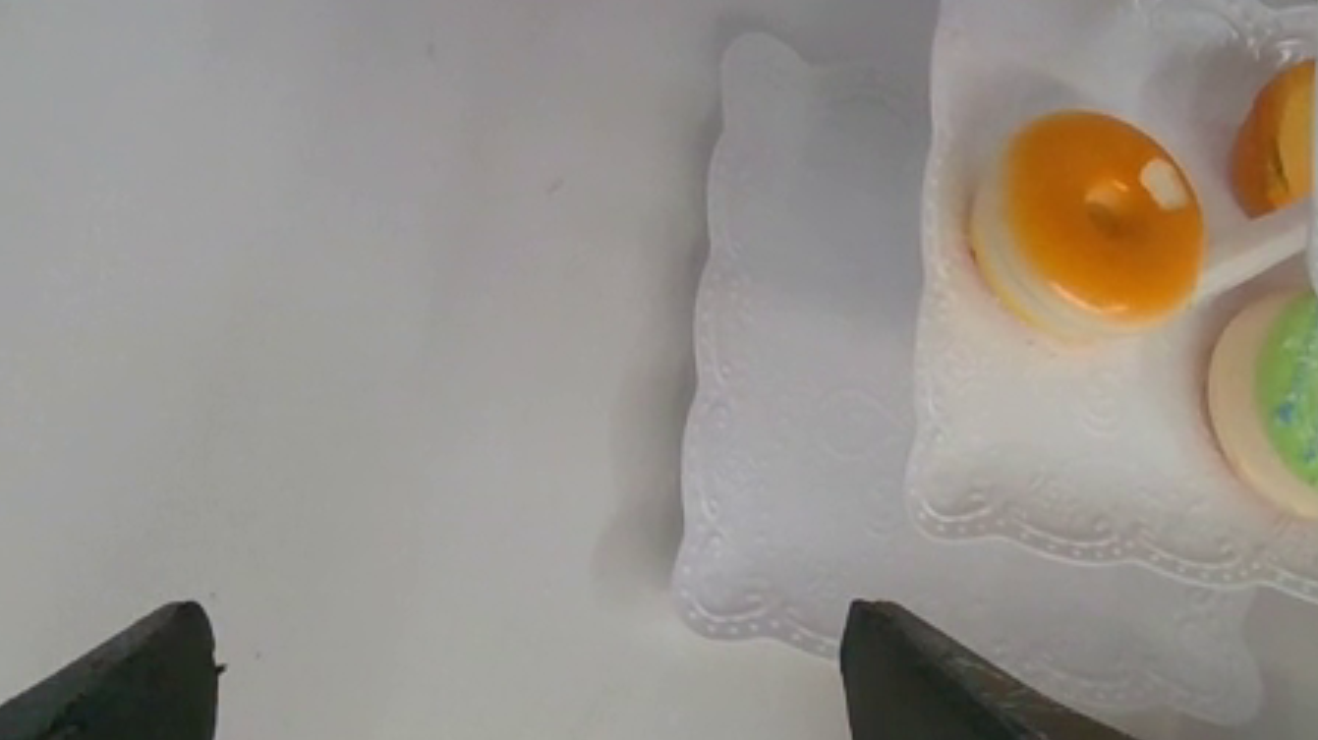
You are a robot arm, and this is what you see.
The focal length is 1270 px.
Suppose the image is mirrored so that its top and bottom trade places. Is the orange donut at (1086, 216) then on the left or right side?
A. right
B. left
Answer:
A
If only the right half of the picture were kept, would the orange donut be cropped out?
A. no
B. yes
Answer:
A
